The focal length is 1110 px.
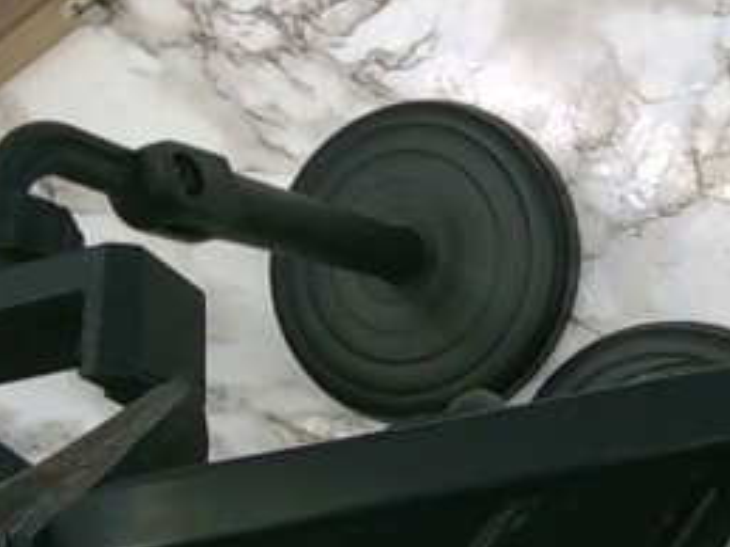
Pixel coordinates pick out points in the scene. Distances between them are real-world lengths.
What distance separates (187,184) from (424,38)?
16.9cm

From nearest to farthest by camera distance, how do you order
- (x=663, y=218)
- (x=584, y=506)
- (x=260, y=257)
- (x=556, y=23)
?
(x=584, y=506) < (x=663, y=218) < (x=556, y=23) < (x=260, y=257)

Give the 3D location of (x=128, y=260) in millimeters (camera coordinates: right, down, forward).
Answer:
(-38, -2, 189)

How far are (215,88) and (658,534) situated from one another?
35.7cm

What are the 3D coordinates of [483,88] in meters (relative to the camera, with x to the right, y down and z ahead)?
(0.042, -0.065, 0.387)

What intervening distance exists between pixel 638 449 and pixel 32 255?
0.140 m

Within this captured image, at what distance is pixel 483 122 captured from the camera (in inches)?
14.73

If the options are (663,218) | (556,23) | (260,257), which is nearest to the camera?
(663,218)

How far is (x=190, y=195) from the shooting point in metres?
0.256

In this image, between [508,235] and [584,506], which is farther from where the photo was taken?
[508,235]

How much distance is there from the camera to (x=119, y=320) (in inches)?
7.26

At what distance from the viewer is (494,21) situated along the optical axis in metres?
0.388

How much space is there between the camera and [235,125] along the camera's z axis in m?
0.435

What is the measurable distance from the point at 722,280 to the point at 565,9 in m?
0.109

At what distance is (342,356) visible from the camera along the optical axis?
38.9 cm

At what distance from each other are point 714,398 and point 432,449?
0.087 feet

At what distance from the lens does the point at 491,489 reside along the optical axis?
9.6cm

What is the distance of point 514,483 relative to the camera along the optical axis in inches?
3.79

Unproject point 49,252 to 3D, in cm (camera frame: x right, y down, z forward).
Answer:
(-5.6, -0.4, 20.9)

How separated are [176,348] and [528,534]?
102 millimetres

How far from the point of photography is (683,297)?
0.345m

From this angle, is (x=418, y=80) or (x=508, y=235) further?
(x=418, y=80)

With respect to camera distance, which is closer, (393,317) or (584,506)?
(584,506)
